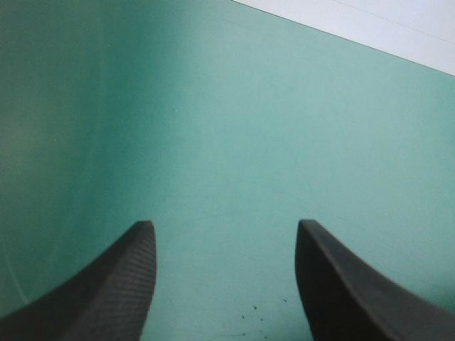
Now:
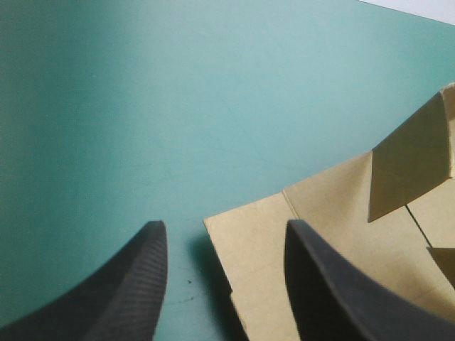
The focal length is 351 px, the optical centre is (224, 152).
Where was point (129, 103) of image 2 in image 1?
[203, 138]
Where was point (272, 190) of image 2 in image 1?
hidden
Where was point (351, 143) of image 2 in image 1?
[409, 204]
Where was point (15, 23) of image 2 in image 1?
[116, 57]
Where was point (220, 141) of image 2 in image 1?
[281, 184]
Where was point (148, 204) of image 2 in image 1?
[211, 234]
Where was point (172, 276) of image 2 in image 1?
[226, 309]
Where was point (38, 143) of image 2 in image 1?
[123, 164]
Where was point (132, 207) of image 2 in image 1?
[197, 235]
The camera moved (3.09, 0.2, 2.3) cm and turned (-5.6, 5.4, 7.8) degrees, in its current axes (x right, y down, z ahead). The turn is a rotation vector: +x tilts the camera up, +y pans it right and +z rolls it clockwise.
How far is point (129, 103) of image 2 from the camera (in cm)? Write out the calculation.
Same point in image 1: (203, 138)
Lens distortion: small
Corrected for the turn = (203, 138) rotated by (5.6, -5.4, -7.8) degrees = (165, 108)
Disparity in x = 165 - 129 = 36 px
Pixels from centre = 165 - 224 = -59 px
Depth = (focal length * move right - pixels from centre * move ahead) / disparity = (351 * 3.09 - (-59) * 2.3) / 36 = (1084.59 - (-135.7)) / 36 = 1220.29 / 36 = 33.9 cm
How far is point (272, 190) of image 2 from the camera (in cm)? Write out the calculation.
Same point in image 1: hidden, so can't triangulate
Depth: about 34.6 cm
